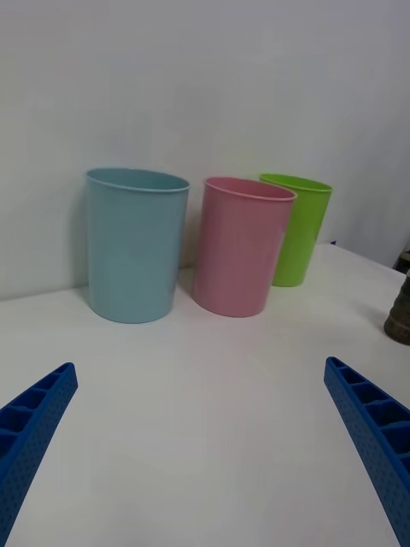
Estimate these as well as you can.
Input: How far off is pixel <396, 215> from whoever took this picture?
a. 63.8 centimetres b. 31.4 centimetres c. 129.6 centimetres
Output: c
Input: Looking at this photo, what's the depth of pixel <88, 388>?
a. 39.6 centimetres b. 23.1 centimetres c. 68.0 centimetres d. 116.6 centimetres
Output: a
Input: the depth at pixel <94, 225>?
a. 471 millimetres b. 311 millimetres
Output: a
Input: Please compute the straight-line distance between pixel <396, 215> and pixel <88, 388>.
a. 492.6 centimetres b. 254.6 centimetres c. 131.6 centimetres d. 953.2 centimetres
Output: c
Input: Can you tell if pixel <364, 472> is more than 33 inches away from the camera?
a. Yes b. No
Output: b
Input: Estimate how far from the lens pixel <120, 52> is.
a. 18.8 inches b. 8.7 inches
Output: a
